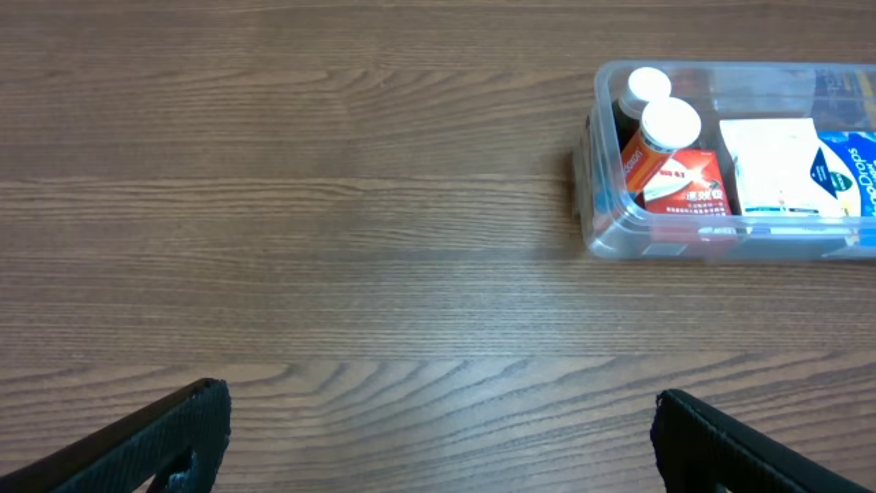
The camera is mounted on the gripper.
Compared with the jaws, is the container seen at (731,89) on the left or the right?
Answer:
right
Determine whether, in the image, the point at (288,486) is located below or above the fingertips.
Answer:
below
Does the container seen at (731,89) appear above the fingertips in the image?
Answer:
yes
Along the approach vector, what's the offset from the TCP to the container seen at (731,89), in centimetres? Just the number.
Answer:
29.9
